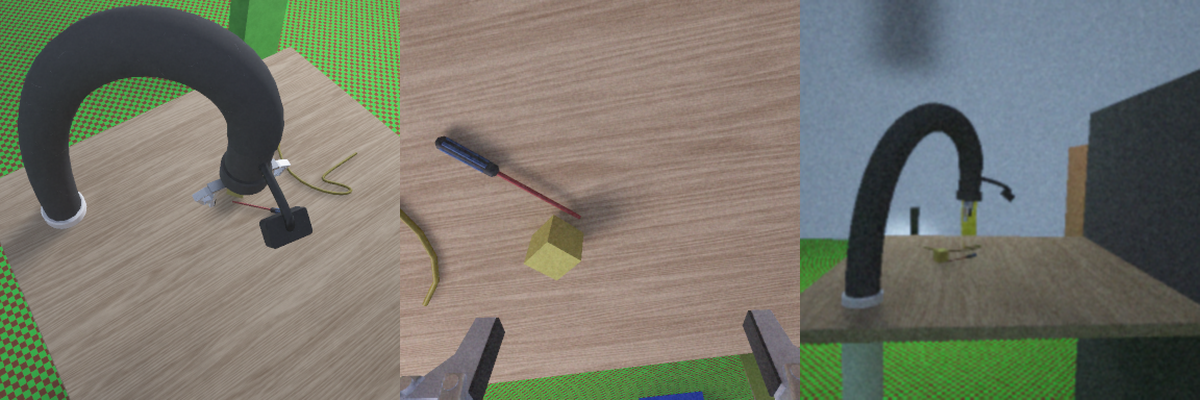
the block at (x=554, y=248) camera range (centimeters): 26
deeper object, the screwdriver at (x=488, y=168) vs the spot at (x=782, y=296): spot at (x=782, y=296)
farther from camera (the spot at (x=586, y=261) vs the spot at (x=646, y=47)): spot at (x=586, y=261)
the spot at (x=654, y=9) depth from viewpoint (centimeters): 18
range the screwdriver at (x=488, y=168) to the block at (x=554, y=248) (centimeters): 9
the spot at (x=775, y=196) depth (from camera) (centimeters): 26
distance the spot at (x=586, y=261) to the spot at (x=782, y=296) (centimeters): 26
sensor-to-spot at (x=677, y=182) distance (centimeters): 26
